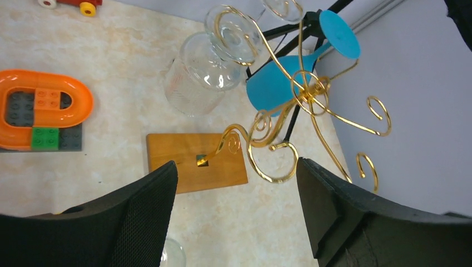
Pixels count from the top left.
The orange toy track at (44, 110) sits 38 cm from the gripper's fingertips.
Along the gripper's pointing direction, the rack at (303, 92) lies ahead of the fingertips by 13 cm.
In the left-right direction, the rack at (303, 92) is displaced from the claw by 7 cm to the right.
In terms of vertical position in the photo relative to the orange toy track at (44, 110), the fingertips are further down.
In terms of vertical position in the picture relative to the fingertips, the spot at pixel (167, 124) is further up.
